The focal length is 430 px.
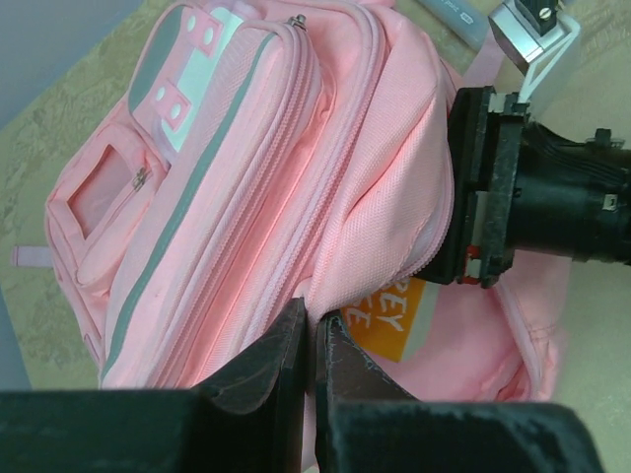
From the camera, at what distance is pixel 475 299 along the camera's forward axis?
1.012 feet

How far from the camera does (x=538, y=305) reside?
0.286 meters

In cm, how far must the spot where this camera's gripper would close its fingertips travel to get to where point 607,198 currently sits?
14.4

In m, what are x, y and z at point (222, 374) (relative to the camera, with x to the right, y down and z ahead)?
(-0.018, 0.027, 0.084)

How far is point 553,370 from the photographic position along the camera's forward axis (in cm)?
29.2

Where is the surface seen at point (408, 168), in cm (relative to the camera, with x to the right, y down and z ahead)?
(2.9, -2.1, 12.9)

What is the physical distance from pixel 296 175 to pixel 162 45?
0.276 metres

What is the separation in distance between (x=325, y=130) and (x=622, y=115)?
0.300 meters

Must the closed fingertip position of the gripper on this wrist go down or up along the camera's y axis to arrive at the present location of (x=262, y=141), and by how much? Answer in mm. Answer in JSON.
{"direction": "up", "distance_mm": 54}

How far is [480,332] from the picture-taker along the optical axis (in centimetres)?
30.9

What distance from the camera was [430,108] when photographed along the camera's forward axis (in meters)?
0.129

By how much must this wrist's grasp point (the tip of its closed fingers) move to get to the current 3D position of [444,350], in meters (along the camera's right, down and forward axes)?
(0.096, 0.060, 0.165)

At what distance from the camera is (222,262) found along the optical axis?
0.452 ft

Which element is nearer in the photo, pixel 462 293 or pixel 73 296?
pixel 462 293

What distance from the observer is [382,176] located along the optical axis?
12.8 centimetres

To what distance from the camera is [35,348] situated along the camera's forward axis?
1.743 ft

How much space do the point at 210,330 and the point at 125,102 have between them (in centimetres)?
31.3

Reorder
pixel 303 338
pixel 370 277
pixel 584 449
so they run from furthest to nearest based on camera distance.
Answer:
pixel 370 277
pixel 303 338
pixel 584 449

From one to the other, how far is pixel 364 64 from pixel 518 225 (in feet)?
0.394

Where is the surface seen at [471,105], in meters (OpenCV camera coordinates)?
(0.077, -0.064, 0.205)

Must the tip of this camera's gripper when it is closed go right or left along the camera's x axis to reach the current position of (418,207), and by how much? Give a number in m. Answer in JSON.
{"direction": "right", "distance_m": 0.033}

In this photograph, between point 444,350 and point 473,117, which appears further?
point 444,350

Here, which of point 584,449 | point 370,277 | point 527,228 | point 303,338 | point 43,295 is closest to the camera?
point 584,449

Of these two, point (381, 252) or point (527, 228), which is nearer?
point (381, 252)

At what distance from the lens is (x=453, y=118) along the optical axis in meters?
0.214

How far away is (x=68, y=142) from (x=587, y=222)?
1.836 feet

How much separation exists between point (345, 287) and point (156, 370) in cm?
6.8
